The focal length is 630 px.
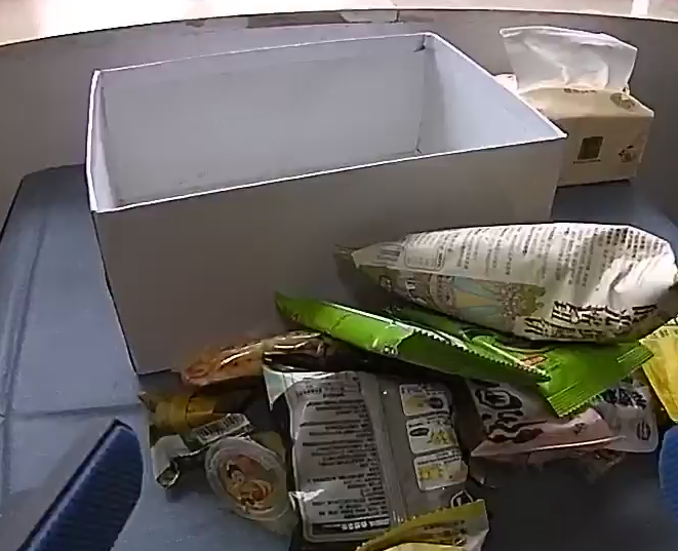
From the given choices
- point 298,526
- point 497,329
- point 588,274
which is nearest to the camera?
point 298,526

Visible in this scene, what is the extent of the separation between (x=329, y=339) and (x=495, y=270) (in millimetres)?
91

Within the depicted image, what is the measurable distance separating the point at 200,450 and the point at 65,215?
291 millimetres

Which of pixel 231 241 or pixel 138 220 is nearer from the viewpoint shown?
pixel 138 220

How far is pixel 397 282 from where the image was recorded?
0.344 metres

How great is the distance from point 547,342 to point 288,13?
1.252 feet

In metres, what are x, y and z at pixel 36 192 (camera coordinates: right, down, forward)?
(-0.284, -0.073, 0.537)

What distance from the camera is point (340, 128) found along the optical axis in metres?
0.544

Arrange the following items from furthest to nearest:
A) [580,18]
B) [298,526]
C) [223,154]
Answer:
[580,18] → [223,154] → [298,526]

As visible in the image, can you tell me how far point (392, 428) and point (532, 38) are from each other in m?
0.383

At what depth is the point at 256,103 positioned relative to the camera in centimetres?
50.8

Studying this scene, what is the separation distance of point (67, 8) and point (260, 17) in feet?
0.707

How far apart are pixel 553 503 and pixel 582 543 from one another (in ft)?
0.093

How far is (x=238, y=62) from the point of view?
48.2cm

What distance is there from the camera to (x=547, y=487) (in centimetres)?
31.6

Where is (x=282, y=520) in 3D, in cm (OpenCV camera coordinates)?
(-3.0, 12.2, 29.7)

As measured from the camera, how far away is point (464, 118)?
0.493m

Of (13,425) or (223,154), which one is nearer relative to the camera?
(13,425)

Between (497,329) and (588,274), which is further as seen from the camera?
(497,329)

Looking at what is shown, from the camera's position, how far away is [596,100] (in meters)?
0.519

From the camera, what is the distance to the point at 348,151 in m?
0.561

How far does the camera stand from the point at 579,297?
0.288 metres

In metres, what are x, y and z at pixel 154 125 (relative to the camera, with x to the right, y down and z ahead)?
(-0.152, -0.120, 0.489)
